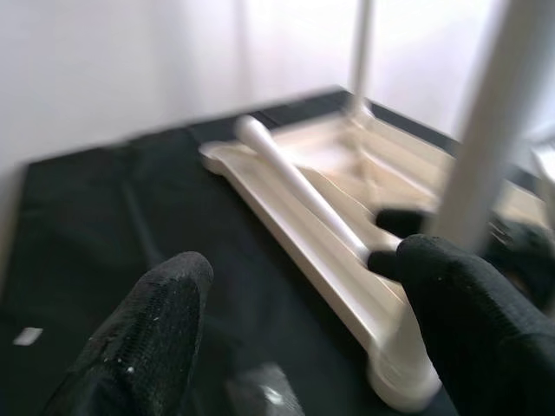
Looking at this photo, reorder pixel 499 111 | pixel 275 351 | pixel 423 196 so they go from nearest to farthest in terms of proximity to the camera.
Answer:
pixel 499 111 → pixel 275 351 → pixel 423 196

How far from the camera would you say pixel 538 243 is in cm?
20.1

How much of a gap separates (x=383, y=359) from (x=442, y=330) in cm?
26.3

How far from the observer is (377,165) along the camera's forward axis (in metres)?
0.582

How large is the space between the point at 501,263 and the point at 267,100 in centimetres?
76.0

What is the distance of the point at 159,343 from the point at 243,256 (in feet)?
1.276

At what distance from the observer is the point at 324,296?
0.391m

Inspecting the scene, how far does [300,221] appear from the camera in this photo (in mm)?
464

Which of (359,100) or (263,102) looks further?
(263,102)

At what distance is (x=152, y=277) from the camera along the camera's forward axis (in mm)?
83

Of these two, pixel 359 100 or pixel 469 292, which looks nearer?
pixel 469 292

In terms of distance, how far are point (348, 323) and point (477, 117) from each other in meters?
0.253

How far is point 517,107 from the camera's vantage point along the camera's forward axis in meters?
0.162

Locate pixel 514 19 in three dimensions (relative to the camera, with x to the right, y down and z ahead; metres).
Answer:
(0.102, -0.082, 0.150)

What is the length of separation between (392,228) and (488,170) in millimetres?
109

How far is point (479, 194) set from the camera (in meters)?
0.183

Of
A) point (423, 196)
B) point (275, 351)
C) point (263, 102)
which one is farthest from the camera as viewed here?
point (263, 102)

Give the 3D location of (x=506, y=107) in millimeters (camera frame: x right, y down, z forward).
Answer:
(107, -48, 164)

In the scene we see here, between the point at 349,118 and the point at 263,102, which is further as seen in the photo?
the point at 263,102

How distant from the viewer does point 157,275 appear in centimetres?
8.4

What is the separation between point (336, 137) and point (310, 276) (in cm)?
33.9

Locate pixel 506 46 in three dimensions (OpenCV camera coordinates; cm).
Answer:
(10.2, -7.3, 15.6)

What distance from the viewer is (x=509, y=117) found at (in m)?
0.165
